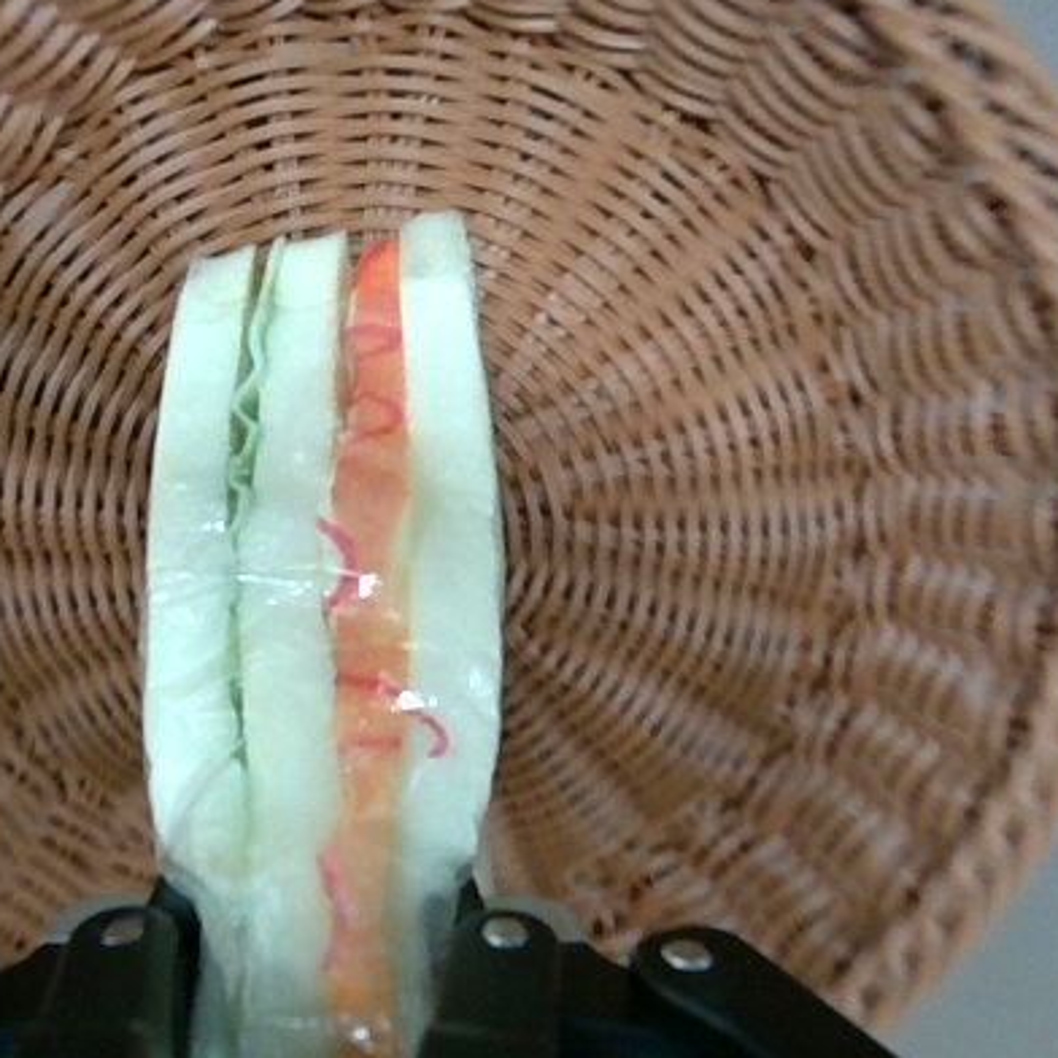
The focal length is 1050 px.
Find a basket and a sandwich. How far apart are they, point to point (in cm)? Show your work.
Basket: pixel (835, 392), depth ~ 23.4 cm
Sandwich: pixel (327, 662), depth ~ 14.2 cm
Offset across the image ~ 11.7 cm
Depth offset = 23.4 - 14.2 = 9.2 cm
Distance = sqrt(offset across the image**2 + depth offset**2) = sqrt(11.7**2 + 9.2**2) = 14.9 cm
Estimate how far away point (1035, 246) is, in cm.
17.9
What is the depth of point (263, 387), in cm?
15.8
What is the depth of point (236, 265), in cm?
17.0
